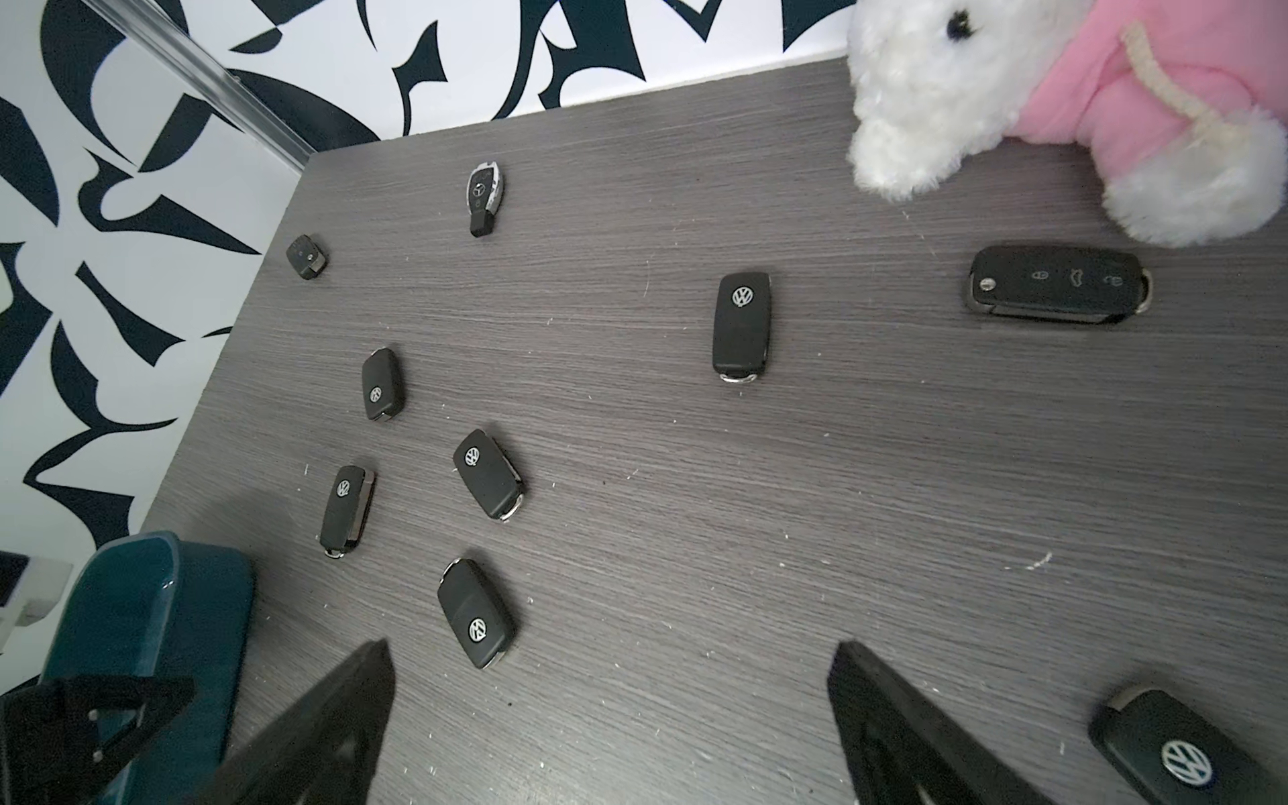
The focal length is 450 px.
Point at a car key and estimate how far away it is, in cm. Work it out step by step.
Position in the image: (1066, 283)
Endpoints: (1057, 319), (1063, 246)
Size in pixels = √((1063 − 1057)² + (319 − 246)²) = 73 px
Physical size ≈ 3.5 cm
Depth = focal length × physical size / size in pixels = 450 × 3.5 / 73 = 21.6 cm
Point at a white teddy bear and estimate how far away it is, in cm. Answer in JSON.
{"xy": [1156, 82], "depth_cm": 20.4}
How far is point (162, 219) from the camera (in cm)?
54.4
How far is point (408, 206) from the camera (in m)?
0.523
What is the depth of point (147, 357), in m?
0.550
